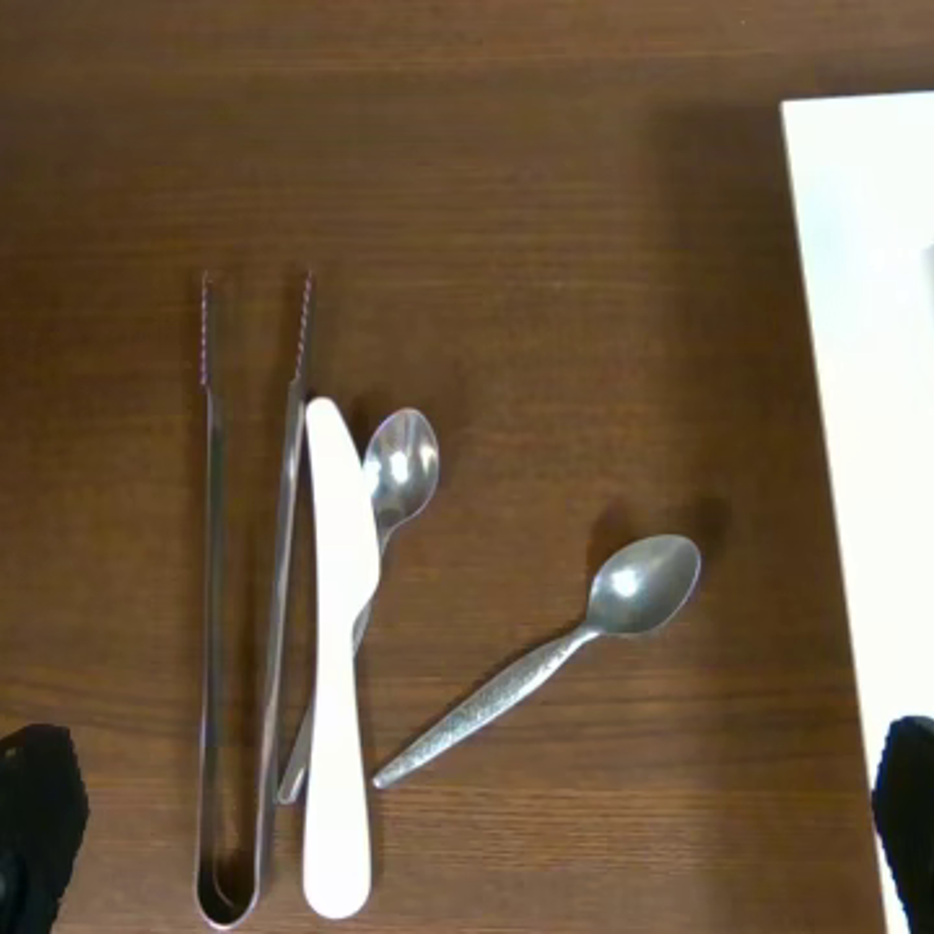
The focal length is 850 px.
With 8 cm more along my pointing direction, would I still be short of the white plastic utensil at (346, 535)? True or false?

True.

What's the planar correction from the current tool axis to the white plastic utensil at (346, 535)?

Left by 4.9 cm, down by 8.1 cm.

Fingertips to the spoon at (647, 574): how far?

19.0 cm.

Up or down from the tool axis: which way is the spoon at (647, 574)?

Down.

